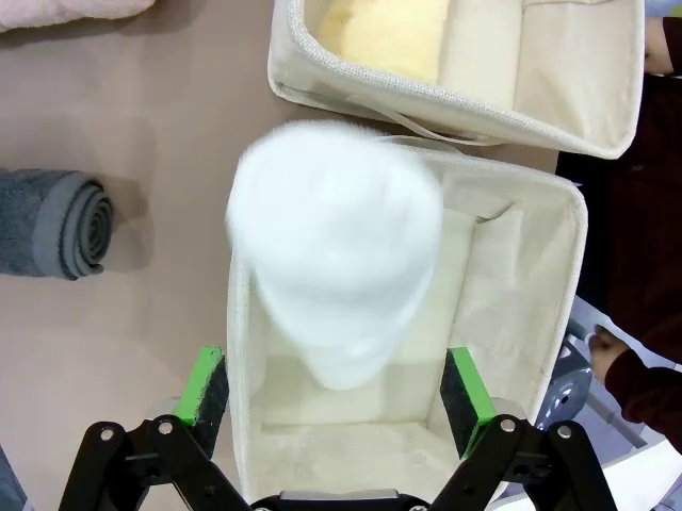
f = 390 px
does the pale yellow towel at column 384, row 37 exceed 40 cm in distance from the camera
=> no
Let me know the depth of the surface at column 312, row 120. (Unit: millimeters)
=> Depth: 279 mm.
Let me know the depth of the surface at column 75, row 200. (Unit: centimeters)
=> Roughly 20.1 cm from the viewpoint.
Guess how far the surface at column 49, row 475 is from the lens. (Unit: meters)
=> I'd say 0.320 m.
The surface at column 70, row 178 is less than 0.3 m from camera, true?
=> yes
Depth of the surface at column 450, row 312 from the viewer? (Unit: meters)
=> It's about 0.357 m away.
